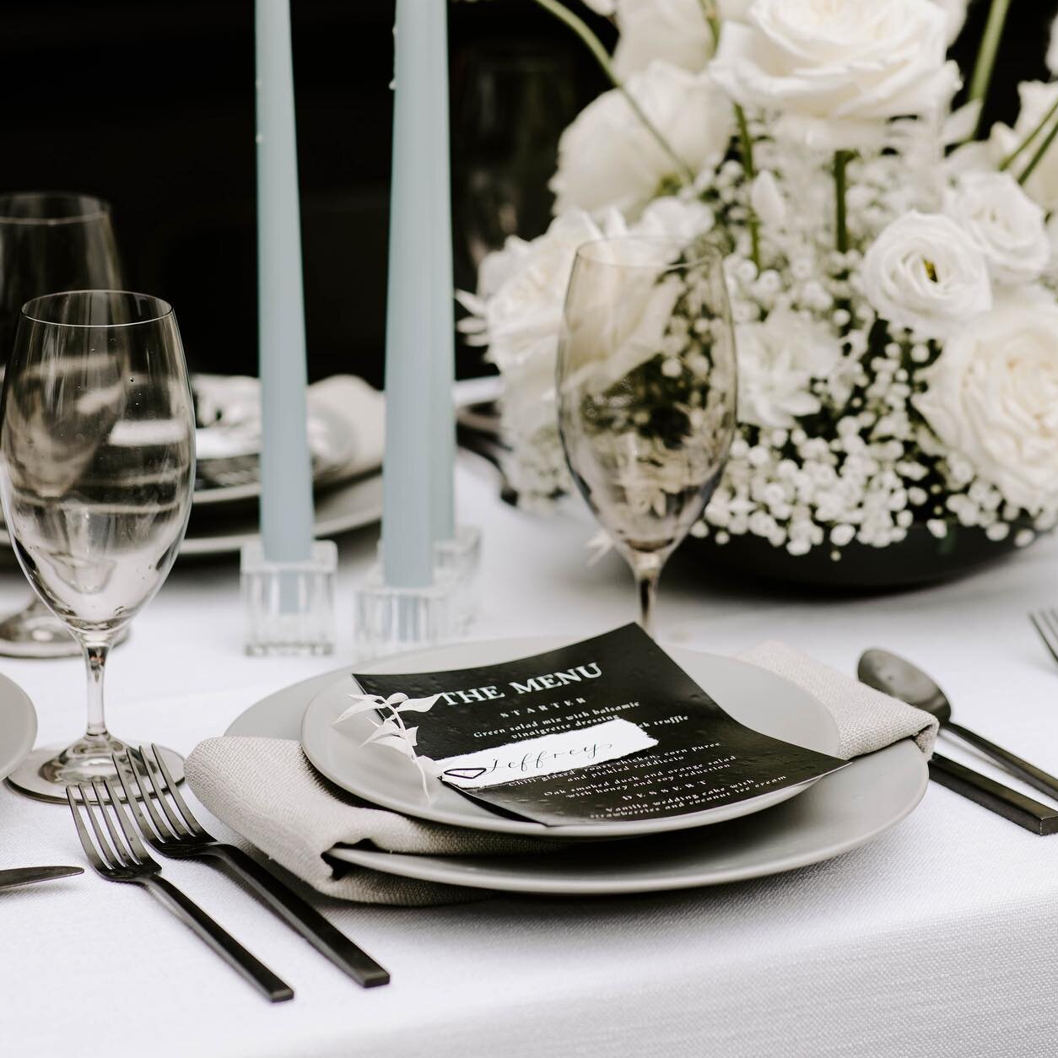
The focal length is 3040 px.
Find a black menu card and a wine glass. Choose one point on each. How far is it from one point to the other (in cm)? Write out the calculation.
Black menu card: at (591, 735), depth ≈ 115.8 cm
Wine glass: at (645, 393), depth ≈ 125.0 cm
Offset in the image plane ≈ 12.9 cm
Depth offset = 125.0 − 115.8 = 9.2 cm
Total distance = √(offset in the image plane² + depth offset²) = √(12.9² + 9.2²) = 15.8 cm
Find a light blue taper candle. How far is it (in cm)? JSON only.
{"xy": [280, 270], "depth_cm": 134.3}
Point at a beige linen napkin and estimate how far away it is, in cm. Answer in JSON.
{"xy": [337, 818], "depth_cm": 108.5}
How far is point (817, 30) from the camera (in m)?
1.35
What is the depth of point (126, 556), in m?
1.14
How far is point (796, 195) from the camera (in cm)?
145.1
